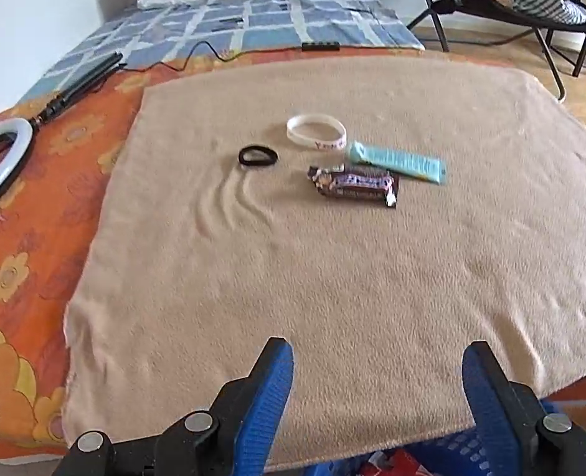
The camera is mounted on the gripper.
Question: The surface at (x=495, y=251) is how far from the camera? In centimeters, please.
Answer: ~29.3 cm

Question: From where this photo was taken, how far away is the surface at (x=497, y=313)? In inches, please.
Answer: ~10.1 in

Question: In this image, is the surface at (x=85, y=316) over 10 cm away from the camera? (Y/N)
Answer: Y

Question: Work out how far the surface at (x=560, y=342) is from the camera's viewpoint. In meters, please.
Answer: ~0.233 m

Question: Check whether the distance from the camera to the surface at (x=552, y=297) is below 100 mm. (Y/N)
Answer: N

